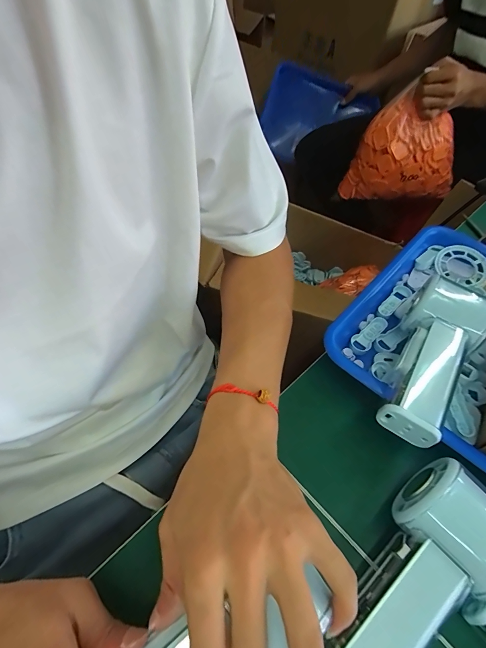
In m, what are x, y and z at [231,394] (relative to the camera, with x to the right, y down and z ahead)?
(-0.008, 0.048, 0.218)

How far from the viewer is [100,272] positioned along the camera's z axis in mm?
199

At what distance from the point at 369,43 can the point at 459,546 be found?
56.47 inches

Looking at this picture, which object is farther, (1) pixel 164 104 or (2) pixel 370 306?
(2) pixel 370 306

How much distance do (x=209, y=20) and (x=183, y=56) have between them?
0.085 ft

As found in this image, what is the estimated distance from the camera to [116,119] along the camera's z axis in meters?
0.171

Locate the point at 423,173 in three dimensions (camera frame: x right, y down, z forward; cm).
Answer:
(38.2, -31.9, 67.9)

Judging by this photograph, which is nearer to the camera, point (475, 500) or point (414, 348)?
point (475, 500)

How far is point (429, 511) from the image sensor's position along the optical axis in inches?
8.18

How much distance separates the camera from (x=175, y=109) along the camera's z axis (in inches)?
7.16

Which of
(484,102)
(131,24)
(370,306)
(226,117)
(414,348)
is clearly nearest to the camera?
(131,24)

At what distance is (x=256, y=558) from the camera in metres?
0.152

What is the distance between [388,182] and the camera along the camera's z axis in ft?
2.324

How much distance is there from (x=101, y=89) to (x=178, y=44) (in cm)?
4.5

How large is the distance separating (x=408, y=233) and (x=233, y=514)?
0.740 meters

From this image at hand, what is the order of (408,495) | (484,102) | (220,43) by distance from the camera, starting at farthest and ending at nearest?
(484,102) → (408,495) → (220,43)

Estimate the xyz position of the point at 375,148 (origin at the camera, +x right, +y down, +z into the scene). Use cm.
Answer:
(27.7, -36.6, 67.1)

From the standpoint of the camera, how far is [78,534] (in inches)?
11.67

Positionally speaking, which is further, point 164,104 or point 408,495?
point 408,495

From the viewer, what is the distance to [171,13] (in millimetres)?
153

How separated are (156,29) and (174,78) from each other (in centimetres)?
2.0

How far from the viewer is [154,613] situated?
0.173 metres

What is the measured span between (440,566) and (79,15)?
34.0 centimetres
